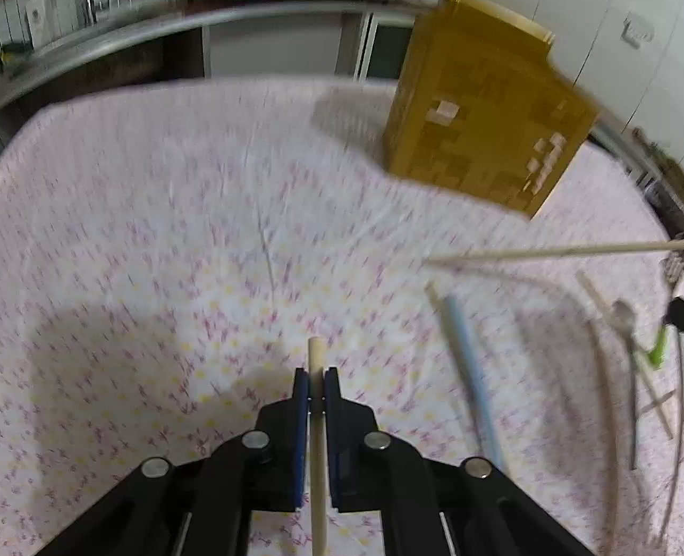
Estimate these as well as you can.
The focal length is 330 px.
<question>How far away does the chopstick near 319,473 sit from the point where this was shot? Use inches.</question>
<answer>4.2 in</answer>
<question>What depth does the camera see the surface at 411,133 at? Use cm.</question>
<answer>22.5 cm</answer>
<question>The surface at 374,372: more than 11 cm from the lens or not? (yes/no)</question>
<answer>Yes</answer>
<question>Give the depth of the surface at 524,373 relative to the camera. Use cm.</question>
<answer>18.2 cm</answer>
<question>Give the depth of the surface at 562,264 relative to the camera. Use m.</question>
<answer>0.248 m</answer>
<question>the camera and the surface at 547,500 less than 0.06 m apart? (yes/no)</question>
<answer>No</answer>
